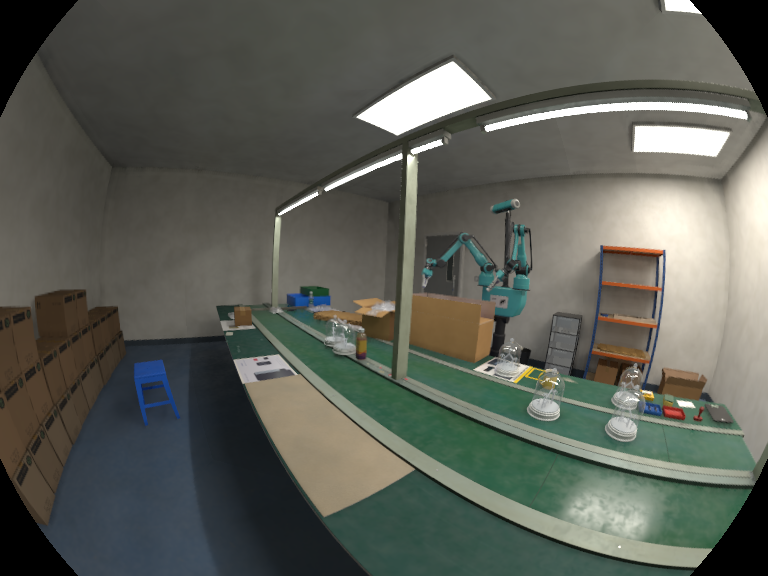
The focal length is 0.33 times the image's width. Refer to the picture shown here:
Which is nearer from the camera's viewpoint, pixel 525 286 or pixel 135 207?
pixel 525 286

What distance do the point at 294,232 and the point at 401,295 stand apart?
12.395 ft

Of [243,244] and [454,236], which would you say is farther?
[454,236]

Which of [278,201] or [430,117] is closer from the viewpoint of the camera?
[430,117]

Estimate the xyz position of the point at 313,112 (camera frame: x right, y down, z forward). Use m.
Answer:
(-0.709, -1.764, 2.053)

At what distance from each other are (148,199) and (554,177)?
247.91 inches

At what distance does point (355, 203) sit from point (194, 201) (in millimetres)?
3243

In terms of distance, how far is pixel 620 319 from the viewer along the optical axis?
202.8cm

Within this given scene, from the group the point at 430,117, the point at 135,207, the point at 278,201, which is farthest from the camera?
the point at 278,201

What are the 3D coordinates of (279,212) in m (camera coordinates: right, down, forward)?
(-1.304, -0.942, 2.882)

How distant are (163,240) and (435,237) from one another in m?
4.801

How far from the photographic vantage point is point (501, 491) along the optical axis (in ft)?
1.644

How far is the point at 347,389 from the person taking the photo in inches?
46.03

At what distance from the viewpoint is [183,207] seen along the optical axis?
3.036 metres

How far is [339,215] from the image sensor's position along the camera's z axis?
4990 mm

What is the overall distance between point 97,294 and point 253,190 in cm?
326.1

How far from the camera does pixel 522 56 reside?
1030 millimetres

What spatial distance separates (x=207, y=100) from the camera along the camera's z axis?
1.498 m

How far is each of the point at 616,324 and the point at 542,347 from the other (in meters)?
1.201

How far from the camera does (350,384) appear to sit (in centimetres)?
122.7

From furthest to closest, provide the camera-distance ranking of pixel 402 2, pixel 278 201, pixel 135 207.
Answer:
pixel 278 201 > pixel 135 207 > pixel 402 2

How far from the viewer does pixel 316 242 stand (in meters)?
4.728

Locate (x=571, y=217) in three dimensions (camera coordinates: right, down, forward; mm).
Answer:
(2668, -1003, 2817)
